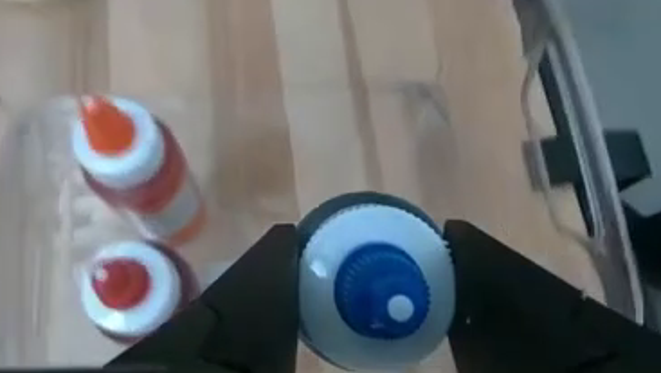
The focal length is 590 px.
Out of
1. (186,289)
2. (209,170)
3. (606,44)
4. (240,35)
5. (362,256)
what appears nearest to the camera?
(362,256)

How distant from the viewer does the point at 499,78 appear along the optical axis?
1.054 feet

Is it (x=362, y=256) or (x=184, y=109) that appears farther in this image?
(x=184, y=109)

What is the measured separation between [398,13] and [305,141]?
0.10m

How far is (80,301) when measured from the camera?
27.0 cm

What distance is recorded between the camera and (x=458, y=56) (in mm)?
323

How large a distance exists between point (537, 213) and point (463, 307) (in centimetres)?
22.5

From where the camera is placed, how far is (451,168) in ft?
0.99

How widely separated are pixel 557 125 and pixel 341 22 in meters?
0.13

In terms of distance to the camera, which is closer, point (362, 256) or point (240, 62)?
point (362, 256)

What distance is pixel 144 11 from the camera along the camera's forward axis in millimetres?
318

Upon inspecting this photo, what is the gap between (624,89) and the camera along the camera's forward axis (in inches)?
51.27

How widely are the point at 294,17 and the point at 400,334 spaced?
0.26 m

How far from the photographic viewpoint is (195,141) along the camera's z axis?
0.30 meters

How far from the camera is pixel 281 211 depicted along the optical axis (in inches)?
11.39

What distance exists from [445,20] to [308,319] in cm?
27.4

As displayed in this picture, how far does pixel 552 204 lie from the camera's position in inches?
11.86

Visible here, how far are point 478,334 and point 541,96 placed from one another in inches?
10.31

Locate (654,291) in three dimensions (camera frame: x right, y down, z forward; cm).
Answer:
(63.3, 20.3, 115.7)

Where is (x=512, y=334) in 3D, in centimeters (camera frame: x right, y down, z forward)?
(2.3, 1.8, 7.5)

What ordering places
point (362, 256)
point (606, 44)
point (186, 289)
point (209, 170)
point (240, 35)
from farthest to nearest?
point (606, 44) > point (240, 35) > point (209, 170) > point (186, 289) > point (362, 256)

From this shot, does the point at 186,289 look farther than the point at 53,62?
No

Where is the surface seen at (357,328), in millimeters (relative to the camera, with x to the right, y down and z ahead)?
(4, 21, 90)
